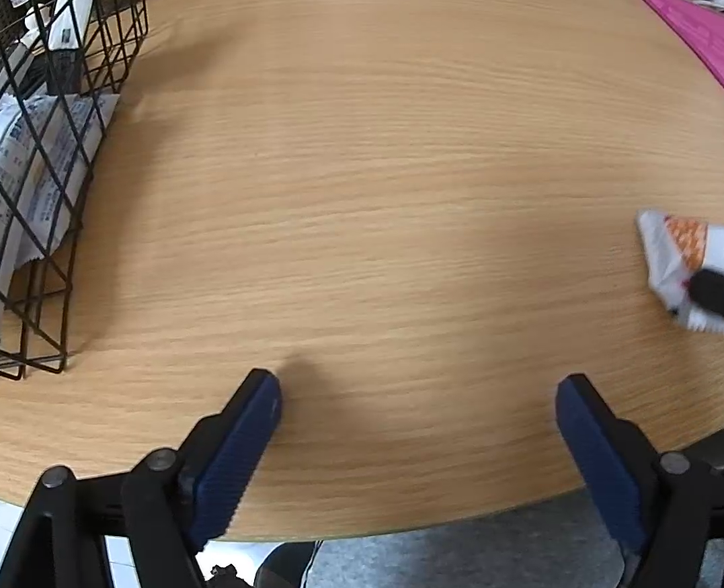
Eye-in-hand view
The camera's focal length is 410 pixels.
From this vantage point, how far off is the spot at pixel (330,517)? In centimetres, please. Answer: approximately 11.3 cm
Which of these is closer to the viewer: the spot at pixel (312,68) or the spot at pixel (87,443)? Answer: the spot at pixel (87,443)
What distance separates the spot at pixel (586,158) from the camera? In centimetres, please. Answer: approximately 16.7 cm
